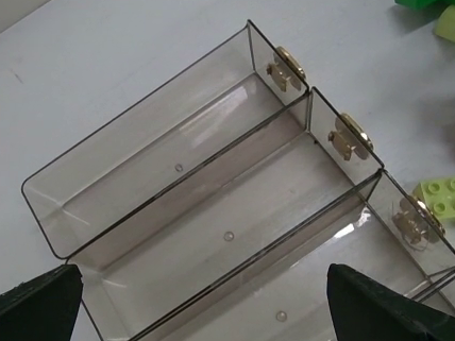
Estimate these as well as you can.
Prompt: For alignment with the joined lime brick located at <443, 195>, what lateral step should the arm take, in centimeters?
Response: 17.6 cm right

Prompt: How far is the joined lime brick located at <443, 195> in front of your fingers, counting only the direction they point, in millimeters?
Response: 130 mm

